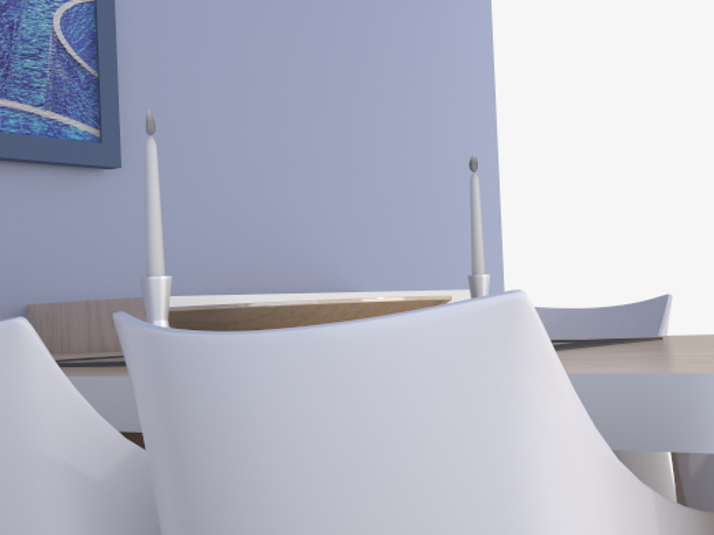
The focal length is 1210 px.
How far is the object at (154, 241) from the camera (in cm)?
161.2
